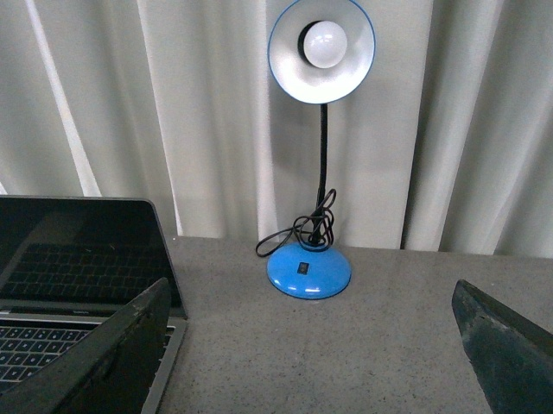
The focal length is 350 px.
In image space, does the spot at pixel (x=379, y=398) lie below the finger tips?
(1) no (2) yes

2

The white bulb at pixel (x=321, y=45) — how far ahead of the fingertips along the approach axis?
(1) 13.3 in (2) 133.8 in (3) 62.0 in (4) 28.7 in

1

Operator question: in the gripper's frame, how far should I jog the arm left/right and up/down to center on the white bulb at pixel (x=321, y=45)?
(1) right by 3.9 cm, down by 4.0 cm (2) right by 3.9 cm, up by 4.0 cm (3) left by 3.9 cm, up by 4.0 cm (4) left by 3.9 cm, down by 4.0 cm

2

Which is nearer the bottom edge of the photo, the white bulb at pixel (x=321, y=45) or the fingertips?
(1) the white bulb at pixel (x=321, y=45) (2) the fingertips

2

